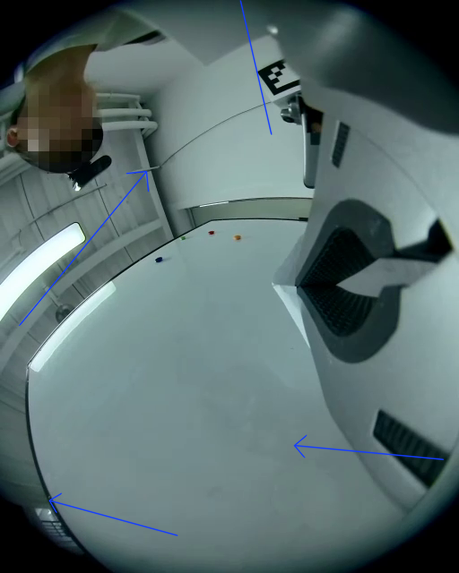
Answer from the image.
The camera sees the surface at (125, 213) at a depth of 130.2cm.
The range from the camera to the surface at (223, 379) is 14.3cm.
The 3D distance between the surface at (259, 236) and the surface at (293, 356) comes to 45.3cm.
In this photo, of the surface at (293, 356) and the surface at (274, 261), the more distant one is the surface at (274, 261).
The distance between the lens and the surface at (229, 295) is 26.2cm.
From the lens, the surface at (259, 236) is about 50.0cm away.
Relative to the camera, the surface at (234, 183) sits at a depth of 109.8cm.
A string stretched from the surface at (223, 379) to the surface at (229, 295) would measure 15.0cm.
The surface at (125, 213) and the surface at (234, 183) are 133.7cm apart.
